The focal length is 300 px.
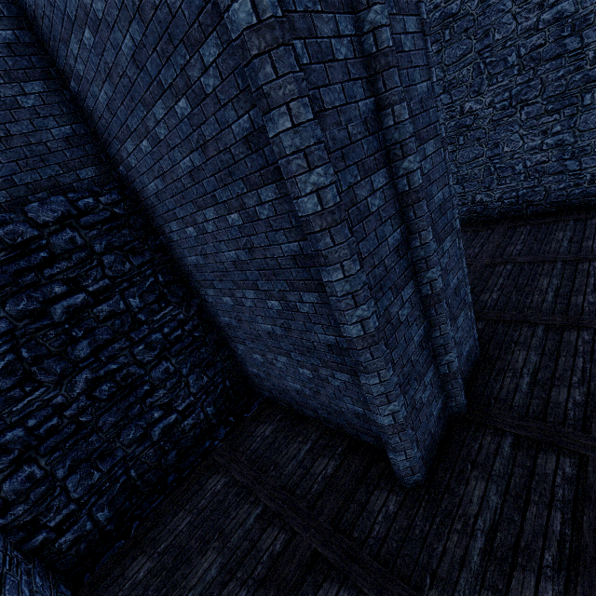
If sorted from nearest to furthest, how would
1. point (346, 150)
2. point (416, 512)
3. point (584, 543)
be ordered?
point (346, 150) < point (584, 543) < point (416, 512)

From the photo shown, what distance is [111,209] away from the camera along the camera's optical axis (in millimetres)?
5949

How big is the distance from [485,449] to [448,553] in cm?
162

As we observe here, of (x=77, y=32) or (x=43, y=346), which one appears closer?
(x=77, y=32)

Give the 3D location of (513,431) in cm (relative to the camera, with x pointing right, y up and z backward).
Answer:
(341, -211, -471)

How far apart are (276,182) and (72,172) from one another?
475cm

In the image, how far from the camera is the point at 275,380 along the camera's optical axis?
671cm

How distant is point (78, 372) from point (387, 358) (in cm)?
549

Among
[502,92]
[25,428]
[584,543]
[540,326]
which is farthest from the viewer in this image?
[502,92]

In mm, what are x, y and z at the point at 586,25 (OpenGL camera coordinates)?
(8047, 7605, -8320)

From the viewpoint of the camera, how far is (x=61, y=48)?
195 inches

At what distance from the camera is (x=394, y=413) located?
397 cm

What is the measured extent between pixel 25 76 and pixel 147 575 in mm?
8708

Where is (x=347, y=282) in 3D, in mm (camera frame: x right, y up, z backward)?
(534, 165, -3191)

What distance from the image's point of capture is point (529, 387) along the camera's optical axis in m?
5.29

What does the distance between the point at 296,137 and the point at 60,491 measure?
670 centimetres

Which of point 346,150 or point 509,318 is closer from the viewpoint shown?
point 346,150

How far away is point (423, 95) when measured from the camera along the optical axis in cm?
410

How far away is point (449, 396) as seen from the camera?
5051mm

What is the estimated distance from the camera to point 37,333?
5.12m

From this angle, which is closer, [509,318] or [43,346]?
[43,346]

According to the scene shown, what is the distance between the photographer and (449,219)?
4.88m

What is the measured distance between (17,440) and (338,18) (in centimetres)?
723
